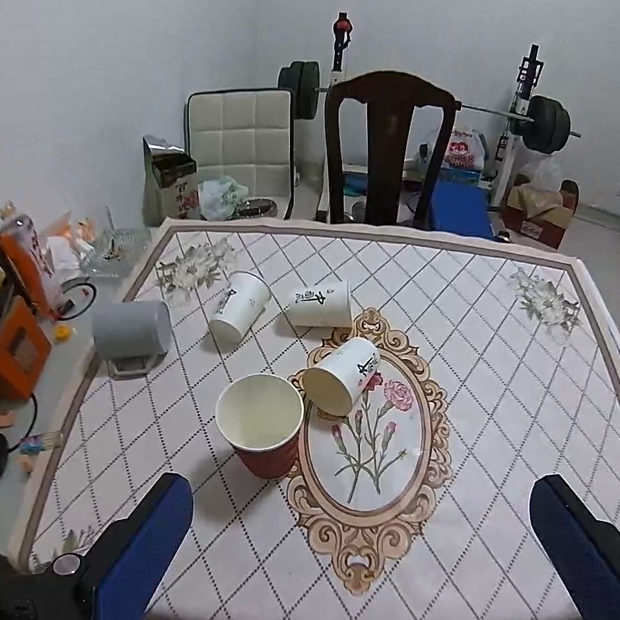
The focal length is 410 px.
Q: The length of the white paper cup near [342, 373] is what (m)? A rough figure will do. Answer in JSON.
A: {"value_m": 0.11}
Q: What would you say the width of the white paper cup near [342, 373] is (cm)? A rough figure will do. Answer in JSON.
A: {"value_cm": 6}
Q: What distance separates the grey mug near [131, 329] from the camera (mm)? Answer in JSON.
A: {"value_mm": 497}
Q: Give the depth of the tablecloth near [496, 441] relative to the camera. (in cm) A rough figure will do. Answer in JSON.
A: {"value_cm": 51}
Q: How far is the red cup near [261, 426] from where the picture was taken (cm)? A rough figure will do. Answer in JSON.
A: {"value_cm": 40}
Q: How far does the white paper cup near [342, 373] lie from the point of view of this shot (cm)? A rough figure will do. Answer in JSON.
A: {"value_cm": 48}
